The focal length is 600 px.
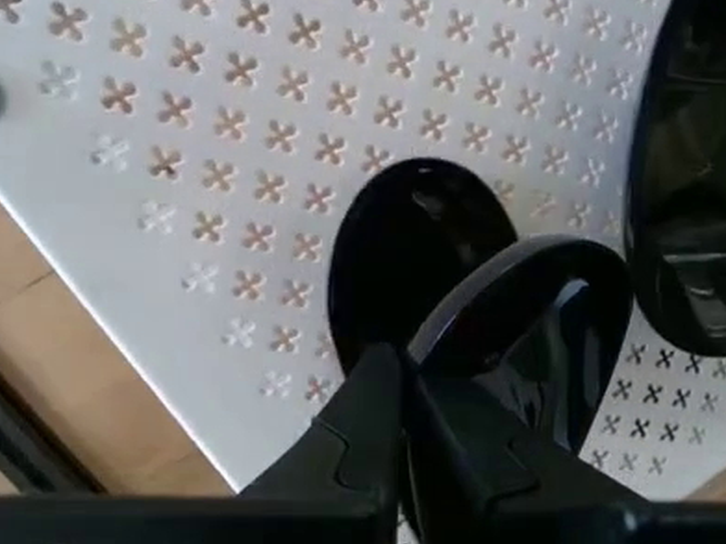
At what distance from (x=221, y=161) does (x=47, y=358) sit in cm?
19.9

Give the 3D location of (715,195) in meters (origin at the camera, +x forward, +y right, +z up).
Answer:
(0.148, 0.087, 0.019)

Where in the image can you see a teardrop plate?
[428,271]

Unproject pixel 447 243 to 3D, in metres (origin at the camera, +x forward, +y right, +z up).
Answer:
(0.143, 0.020, 0.007)

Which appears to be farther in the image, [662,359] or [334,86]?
[662,359]

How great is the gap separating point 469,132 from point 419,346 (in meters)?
0.07

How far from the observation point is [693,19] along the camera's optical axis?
0.14 meters

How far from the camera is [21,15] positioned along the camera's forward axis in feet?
0.37

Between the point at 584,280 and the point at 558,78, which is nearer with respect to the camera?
the point at 584,280

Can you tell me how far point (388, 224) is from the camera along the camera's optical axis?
0.462 feet

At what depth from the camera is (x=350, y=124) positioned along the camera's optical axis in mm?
136

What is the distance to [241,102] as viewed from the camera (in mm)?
128

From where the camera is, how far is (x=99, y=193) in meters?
0.12

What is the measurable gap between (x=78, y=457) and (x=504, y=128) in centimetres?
26.1

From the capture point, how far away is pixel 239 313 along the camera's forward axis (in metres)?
0.14

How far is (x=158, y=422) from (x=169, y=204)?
202mm

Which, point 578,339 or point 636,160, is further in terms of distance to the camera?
point 636,160

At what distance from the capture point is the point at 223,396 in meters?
0.14
